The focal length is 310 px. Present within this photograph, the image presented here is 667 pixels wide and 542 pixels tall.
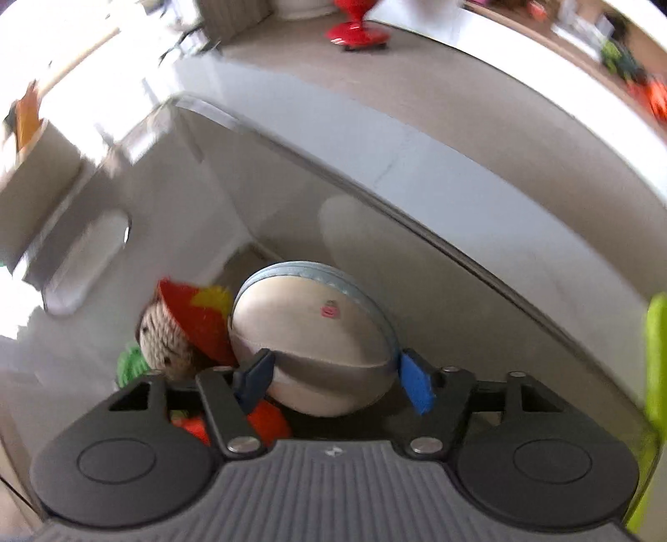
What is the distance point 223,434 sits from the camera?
0.196 feet

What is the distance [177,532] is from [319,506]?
0.082ft

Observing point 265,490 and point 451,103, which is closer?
point 265,490

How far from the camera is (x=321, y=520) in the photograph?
0.04 meters

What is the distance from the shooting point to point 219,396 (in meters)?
0.08

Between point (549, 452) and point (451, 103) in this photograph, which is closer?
point (549, 452)

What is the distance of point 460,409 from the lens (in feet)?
0.23

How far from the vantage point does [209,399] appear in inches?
2.94

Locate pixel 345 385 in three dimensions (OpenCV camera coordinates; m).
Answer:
(0.004, 0.043, 0.130)

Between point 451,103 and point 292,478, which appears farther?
point 451,103

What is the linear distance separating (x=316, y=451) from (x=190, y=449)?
0.086 feet

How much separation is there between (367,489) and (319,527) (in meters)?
0.01

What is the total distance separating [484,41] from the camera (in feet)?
2.58

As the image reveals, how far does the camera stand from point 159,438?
54 millimetres

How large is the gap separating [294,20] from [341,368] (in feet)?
5.10

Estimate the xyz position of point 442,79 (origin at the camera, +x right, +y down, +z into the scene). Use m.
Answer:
(0.344, -0.672, 0.803)

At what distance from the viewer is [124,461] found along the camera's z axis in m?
0.04
